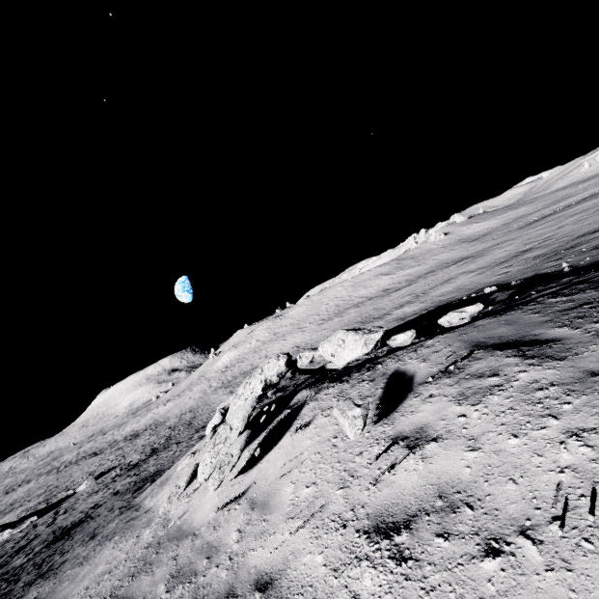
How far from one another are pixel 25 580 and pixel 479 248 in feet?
203

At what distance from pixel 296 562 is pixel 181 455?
1712 centimetres

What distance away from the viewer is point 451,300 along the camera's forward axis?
1126 inches

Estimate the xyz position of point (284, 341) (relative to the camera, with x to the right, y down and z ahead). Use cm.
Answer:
(-311, 871, 6274)

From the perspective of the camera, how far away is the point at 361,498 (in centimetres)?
321

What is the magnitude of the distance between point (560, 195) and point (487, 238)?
93.0 feet

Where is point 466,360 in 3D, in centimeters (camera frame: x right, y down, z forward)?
(235, 86, 433)

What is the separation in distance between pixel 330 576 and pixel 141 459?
116 feet

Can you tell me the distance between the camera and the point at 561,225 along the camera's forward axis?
37869 millimetres

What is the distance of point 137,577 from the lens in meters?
4.28

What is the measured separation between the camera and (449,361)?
4597 mm

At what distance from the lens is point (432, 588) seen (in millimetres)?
2069

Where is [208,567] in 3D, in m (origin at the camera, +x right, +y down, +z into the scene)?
(-1.07, 3.18, 3.68)

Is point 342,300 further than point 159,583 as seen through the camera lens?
Yes

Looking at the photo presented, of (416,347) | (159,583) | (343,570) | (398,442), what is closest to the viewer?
(343,570)

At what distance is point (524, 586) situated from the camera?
5.87ft

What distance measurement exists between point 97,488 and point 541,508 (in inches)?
1328

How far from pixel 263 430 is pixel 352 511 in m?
3.98

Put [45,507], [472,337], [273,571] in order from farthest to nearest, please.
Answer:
[45,507] > [472,337] > [273,571]

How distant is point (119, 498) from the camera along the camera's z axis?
13.3m

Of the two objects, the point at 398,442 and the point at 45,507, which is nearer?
the point at 398,442

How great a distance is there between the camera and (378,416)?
14.5 ft

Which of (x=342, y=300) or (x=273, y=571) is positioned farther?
(x=342, y=300)
